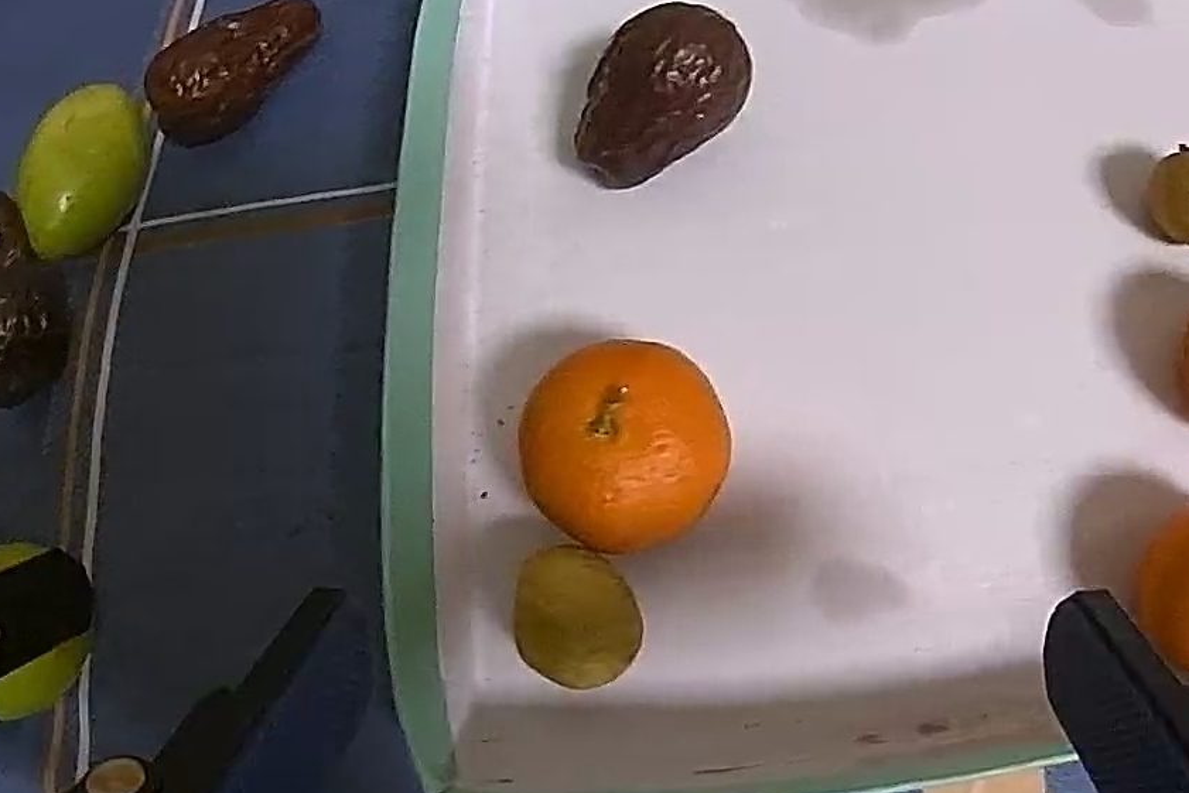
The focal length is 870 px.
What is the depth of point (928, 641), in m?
0.161
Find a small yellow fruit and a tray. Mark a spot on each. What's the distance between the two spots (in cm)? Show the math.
Small yellow fruit: pixel (578, 626), depth ≈ 14.5 cm
Tray: pixel (916, 283), depth ≈ 18.9 cm
Difference in the image plane ≈ 9.4 cm
Depth difference = 18.9 − 14.5 = 4.4 cm
Straight-line distance = √(difference in the image plane² + depth difference²) = √(9.4² + 4.4²) = 10.4 cm
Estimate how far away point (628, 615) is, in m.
0.149
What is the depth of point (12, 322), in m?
0.168
